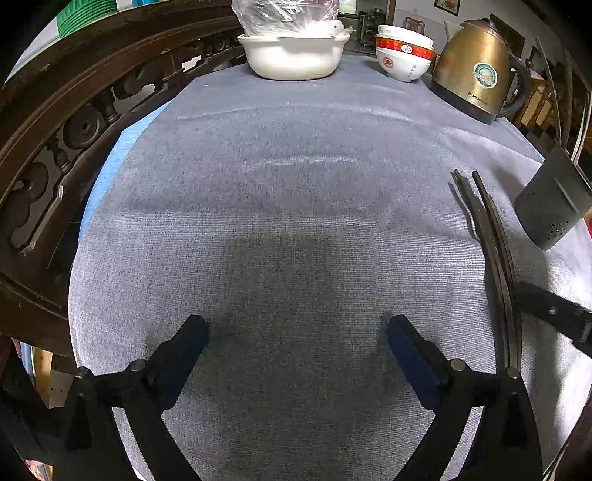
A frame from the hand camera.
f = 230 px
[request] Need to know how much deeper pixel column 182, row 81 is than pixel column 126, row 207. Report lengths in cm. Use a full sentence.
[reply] Pixel column 182, row 81 sits deeper in the scene than pixel column 126, row 207, by 15.3 cm.
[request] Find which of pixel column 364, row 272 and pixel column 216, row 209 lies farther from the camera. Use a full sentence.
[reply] Between pixel column 364, row 272 and pixel column 216, row 209, the one lying at greater depth is pixel column 216, row 209.
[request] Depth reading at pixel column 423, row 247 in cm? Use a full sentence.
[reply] The camera sees pixel column 423, row 247 at a depth of 13.5 cm.
